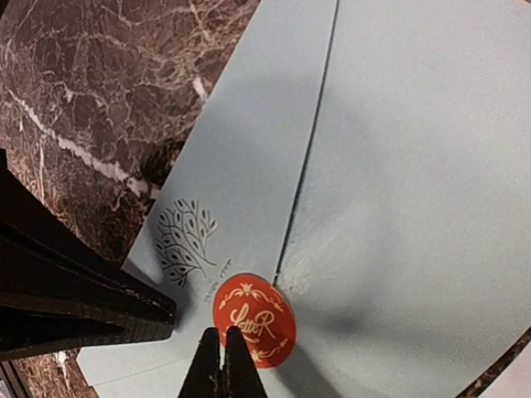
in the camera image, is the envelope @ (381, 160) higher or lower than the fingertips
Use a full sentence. In the camera image, the envelope @ (381, 160) appears higher than the fingertips.
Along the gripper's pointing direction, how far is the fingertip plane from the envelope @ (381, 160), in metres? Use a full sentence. Only counting the approach direction, the envelope @ (381, 160) is forward of the fingertip plane by 0.013 m.
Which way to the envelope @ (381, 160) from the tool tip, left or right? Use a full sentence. Relative to my fingers, the envelope @ (381, 160) is on my right.
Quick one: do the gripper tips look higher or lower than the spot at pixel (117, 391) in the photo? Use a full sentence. The gripper tips are higher in the photo.
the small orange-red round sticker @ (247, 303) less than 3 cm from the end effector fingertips yes
